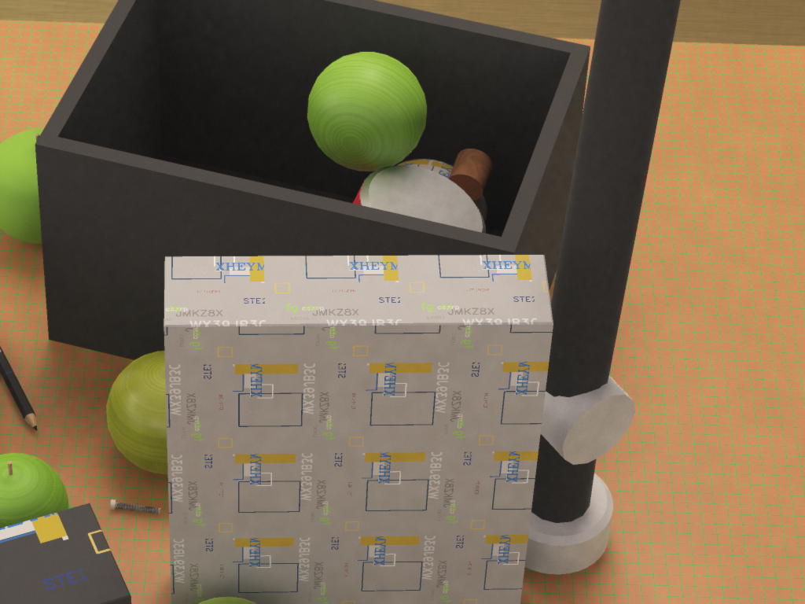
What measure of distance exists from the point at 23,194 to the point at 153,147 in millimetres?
124

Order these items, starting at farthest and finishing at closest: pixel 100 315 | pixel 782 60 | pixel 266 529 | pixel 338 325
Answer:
pixel 782 60, pixel 100 315, pixel 266 529, pixel 338 325

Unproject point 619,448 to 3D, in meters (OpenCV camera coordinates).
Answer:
(0.137, 0.093, 1.710)

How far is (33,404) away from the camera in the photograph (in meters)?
1.715

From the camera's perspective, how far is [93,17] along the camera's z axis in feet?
9.922

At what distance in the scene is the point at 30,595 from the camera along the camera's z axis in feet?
4.992

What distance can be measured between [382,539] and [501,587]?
0.273 ft

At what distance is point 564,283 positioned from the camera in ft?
4.895

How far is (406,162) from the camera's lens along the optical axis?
5.859ft

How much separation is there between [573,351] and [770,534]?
0.751ft

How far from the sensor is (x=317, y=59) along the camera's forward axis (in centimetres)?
178.2

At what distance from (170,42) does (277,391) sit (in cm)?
43.9

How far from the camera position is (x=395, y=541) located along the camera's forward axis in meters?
1.532

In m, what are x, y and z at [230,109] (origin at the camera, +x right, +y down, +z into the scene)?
(-0.117, -0.131, 1.834)

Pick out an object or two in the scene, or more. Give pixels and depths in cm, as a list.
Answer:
- bolt (133, 507): 165.3 cm
- cylinder (472, 171): 174.9 cm

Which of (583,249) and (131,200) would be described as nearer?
(583,249)

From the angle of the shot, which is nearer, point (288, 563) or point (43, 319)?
point (288, 563)

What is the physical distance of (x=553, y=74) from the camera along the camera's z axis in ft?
5.691
